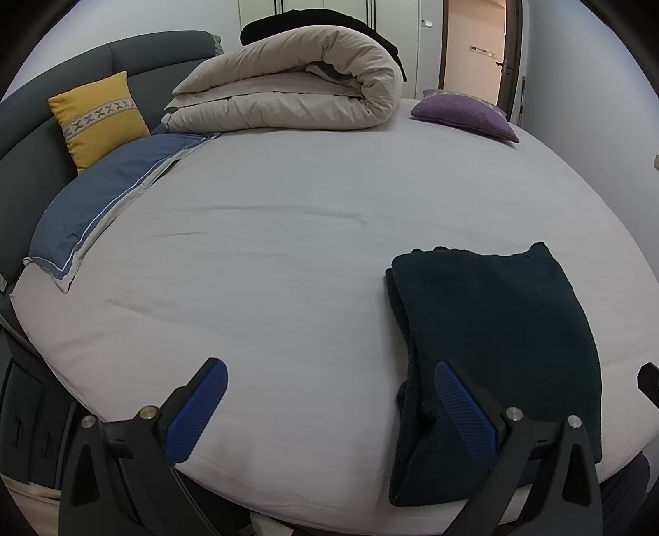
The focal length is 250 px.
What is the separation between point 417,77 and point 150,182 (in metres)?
2.146

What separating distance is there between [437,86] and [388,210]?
232.1 centimetres

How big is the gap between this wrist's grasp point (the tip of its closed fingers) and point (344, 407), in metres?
0.088

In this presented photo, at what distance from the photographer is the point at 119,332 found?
9.07 inches

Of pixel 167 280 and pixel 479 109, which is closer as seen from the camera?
pixel 167 280

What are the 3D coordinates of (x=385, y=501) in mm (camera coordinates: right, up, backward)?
(41, -162, -136)

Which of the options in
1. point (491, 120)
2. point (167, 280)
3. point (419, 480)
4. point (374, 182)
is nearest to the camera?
point (419, 480)

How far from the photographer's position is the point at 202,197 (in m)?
0.398

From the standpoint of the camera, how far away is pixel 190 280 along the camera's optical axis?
28.0cm

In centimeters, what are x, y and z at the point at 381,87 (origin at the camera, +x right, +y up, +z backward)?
(15.1, 59.8, -58.3)

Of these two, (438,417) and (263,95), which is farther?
(263,95)

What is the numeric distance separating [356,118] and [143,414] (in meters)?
0.839

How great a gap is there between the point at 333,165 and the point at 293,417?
42.2 cm

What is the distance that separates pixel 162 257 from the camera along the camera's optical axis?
12.17 inches

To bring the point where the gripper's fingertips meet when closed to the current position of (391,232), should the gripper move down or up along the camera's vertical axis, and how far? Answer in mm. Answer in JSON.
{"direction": "up", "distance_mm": 104}

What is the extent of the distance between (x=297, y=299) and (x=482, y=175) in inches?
18.88

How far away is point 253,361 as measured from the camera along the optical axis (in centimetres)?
21.7

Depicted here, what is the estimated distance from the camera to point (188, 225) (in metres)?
0.348

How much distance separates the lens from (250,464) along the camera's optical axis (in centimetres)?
15.6

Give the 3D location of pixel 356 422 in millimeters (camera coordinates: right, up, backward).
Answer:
(20, -109, -181)

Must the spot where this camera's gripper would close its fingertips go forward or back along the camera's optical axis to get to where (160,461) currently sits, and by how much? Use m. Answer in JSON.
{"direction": "back", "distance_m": 0.084}

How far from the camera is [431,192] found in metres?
0.387

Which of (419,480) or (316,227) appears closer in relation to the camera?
(419,480)

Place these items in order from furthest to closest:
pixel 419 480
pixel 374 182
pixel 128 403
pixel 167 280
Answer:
pixel 374 182
pixel 167 280
pixel 128 403
pixel 419 480

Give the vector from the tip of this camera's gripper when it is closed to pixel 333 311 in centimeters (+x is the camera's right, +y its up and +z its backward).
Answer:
(0.2, 0.9, -11.9)

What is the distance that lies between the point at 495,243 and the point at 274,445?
0.370 m

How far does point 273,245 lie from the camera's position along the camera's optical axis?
1.022 ft
